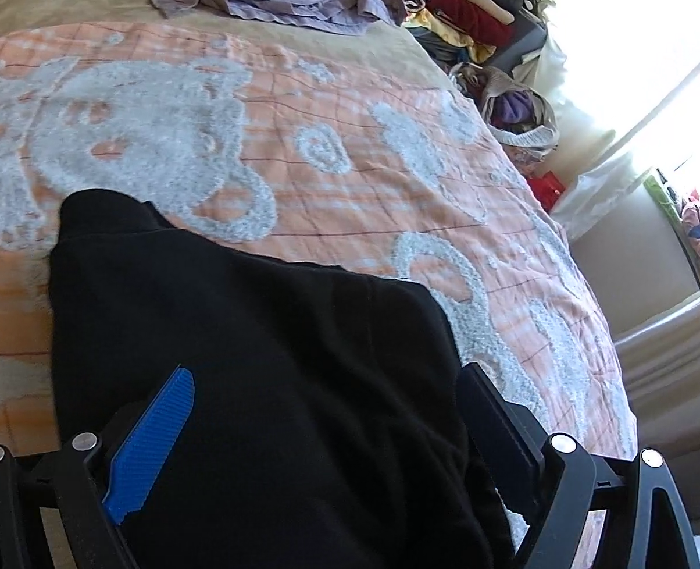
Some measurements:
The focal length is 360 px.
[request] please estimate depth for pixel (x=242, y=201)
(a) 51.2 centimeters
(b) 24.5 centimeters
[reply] (b)
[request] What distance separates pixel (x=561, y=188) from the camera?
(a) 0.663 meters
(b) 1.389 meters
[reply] (b)
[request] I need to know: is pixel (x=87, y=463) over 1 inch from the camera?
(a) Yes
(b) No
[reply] (a)
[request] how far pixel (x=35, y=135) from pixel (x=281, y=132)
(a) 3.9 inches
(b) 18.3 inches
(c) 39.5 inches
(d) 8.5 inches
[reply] (d)
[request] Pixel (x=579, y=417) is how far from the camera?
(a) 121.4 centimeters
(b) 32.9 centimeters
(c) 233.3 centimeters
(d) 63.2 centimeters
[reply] (b)
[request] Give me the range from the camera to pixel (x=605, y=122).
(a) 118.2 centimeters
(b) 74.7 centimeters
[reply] (a)
